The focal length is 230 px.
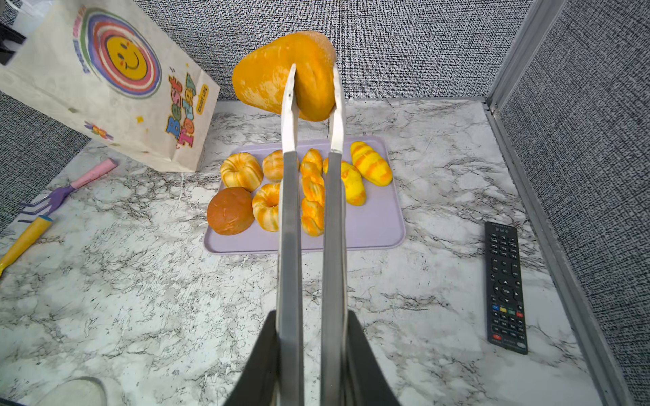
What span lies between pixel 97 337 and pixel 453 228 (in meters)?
0.628

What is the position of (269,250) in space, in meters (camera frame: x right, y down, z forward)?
(-0.084, 0.095, 0.419)

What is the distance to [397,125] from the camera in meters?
0.569

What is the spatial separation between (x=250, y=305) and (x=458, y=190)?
43.7 cm

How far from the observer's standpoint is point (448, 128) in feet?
1.776

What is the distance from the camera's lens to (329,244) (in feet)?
0.276

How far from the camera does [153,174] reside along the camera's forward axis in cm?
57.1

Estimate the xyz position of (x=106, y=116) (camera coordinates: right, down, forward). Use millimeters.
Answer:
(-348, -123, 379)

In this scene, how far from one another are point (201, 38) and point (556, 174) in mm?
853

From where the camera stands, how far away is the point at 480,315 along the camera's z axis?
331 millimetres

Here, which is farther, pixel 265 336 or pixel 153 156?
pixel 153 156

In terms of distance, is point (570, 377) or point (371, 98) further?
point (371, 98)

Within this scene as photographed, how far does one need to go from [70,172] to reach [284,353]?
0.859 metres

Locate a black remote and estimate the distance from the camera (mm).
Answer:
[505,286], 333 mm

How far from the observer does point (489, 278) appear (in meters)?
0.343

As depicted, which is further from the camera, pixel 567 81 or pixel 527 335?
pixel 567 81

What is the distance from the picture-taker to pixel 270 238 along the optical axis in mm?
435

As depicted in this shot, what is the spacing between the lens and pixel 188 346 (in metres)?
0.352
